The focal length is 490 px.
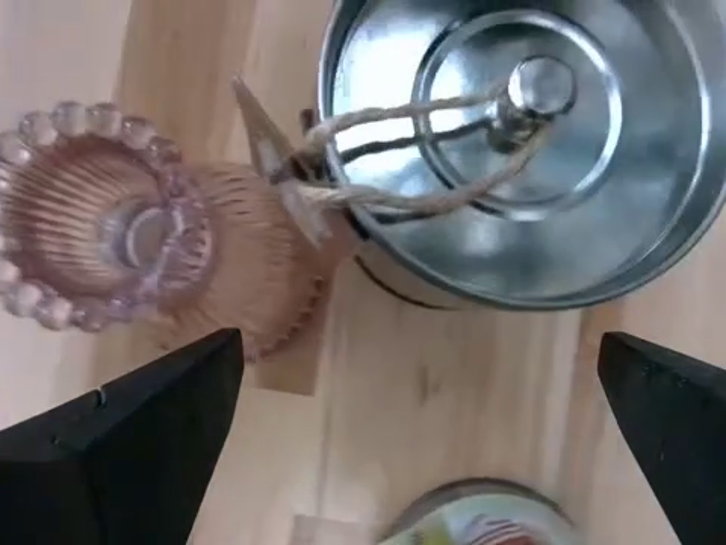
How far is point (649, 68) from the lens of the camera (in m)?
0.090

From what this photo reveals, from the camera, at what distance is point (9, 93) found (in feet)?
0.575

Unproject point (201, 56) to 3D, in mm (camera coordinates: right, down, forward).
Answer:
(-57, -77, 177)

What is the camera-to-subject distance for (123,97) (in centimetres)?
17.5

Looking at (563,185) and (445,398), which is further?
(445,398)

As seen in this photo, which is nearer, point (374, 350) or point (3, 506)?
point (3, 506)

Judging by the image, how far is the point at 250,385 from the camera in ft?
0.552

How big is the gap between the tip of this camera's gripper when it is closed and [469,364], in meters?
0.066

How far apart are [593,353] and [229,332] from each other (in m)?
0.128

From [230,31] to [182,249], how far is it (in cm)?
12.2

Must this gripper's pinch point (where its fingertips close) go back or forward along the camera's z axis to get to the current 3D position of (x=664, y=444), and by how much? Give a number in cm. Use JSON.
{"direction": "back", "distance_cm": 2.5}

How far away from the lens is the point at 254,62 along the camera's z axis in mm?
177

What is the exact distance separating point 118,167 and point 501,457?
146 mm

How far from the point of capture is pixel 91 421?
2.58 inches

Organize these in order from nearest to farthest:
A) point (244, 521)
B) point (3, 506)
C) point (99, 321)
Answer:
point (3, 506) → point (99, 321) → point (244, 521)

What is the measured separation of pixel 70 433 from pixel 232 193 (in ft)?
0.396

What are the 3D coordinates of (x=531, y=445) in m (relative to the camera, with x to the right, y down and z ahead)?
(0.059, 0.060, 0.167)

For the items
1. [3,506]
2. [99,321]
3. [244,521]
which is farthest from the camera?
[244,521]

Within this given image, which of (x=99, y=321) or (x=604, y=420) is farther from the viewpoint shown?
(x=604, y=420)

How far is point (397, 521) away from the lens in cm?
16.5

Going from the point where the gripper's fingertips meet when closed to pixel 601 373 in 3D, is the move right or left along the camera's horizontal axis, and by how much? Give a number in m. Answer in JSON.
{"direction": "right", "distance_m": 0.039}

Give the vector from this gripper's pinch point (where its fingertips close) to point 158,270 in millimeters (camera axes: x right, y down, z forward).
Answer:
(-50, -21, -22)

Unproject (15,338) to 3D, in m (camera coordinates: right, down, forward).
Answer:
(-0.118, 0.022, 0.169)

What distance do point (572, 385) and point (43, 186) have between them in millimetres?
162

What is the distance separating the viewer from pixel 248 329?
0.170 m

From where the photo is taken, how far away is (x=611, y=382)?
0.100 metres

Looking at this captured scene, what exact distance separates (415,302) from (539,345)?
0.152 ft
